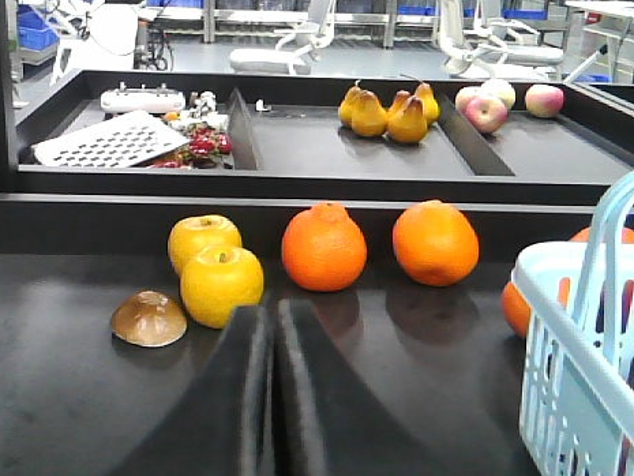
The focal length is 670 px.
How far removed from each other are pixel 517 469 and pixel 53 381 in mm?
369

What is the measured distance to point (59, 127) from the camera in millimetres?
1237

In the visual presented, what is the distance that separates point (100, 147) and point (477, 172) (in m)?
0.628

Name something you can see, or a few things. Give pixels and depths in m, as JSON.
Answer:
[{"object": "basket", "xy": [561, 345], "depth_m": 0.423}]

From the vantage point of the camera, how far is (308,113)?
4.823ft

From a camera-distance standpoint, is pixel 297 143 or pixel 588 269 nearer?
pixel 588 269

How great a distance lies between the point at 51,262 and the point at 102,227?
0.227ft

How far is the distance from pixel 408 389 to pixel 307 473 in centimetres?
54.2

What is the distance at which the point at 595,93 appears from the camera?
147.0 cm

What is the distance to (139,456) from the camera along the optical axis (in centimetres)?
7.5

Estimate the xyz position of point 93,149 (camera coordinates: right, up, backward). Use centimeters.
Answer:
(-36.1, 14.2, -106.2)

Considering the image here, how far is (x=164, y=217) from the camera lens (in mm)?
779

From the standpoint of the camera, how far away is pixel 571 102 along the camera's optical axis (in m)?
1.506

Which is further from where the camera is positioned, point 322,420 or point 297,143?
point 297,143

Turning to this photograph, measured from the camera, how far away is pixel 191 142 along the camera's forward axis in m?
1.135

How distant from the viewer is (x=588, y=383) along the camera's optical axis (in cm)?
41.8

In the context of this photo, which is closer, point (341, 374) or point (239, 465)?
point (239, 465)

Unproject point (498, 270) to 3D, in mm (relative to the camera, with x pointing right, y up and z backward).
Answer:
(215, -38, -832)
